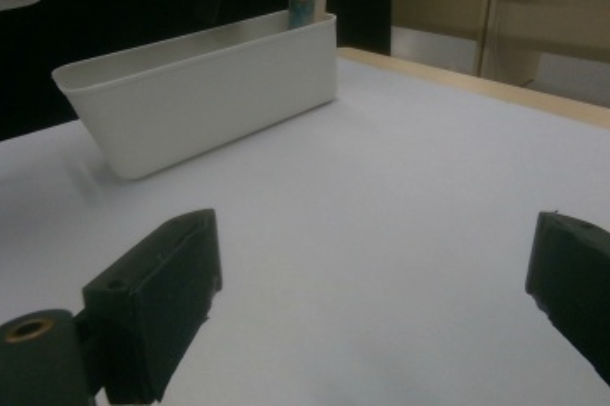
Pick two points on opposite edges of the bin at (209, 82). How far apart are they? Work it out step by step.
Physical size ≈ 25.7 cm
Edges: (85, 125), (335, 60)
Size in the image = sqrt((335 - 85)^2 + (125 - 60)^2) = 258 px
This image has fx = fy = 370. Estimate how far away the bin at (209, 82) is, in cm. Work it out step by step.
Depth = focal length * physical size / size in the image = 370 * 25.7 / 258 = 36.9 cm
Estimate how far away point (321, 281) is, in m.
0.24
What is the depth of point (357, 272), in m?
0.24
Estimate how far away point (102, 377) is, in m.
0.06
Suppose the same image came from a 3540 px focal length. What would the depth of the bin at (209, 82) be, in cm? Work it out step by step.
Depth = focal length * physical size / size in the image = 3540 * 25.7 / 258 = 352.6 cm
